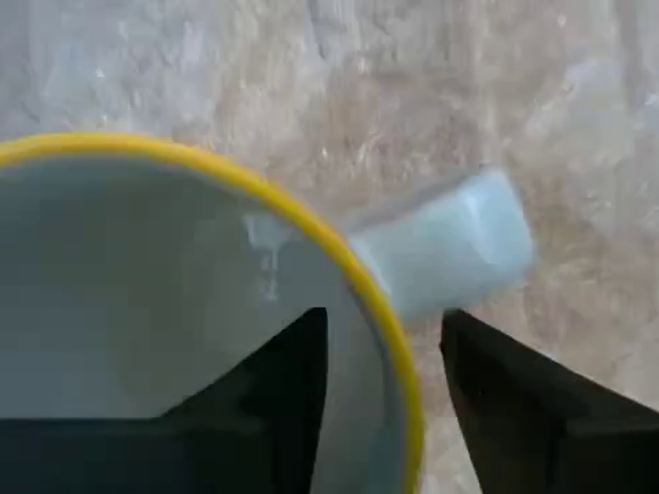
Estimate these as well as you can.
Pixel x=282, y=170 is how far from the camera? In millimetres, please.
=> approximately 175 mm
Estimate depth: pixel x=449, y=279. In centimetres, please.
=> approximately 14.3 cm
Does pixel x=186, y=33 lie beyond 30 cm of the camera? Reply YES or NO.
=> NO
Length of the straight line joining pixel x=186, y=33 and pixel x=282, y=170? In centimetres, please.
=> approximately 6.9 cm
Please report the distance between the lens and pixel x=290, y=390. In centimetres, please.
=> approximately 6.5 cm
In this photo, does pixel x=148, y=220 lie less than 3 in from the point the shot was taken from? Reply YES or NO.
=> NO
